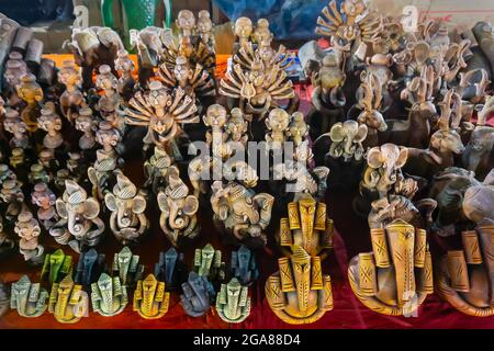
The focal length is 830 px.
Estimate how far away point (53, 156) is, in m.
1.22
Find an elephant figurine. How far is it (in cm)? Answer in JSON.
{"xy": [393, 270], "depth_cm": 106.0}
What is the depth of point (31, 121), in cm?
125.8
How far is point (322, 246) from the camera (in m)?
1.15
